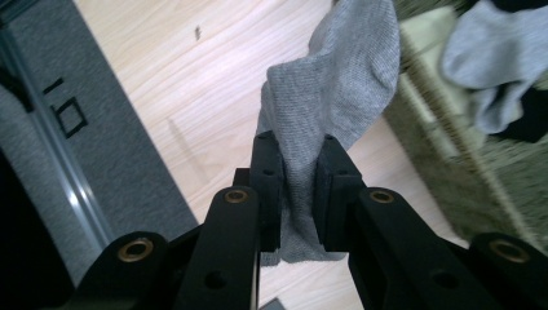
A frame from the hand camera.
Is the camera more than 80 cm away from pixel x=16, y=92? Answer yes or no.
Yes

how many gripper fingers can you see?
two fingers

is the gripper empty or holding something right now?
it's holding a piece of grey knitted fabric between its fingers.

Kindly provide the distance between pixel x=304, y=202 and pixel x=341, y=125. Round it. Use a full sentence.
The actual distance between pixel x=304, y=202 and pixel x=341, y=125 is close to 4 cm.

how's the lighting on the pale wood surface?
fairly bright and even

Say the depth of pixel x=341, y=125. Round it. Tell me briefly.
The depth of pixel x=341, y=125 is 13 cm.

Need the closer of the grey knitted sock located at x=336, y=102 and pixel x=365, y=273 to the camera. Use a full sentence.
Out of the grey knitted sock located at x=336, y=102 and pixel x=365, y=273, closest to the camera is pixel x=365, y=273.

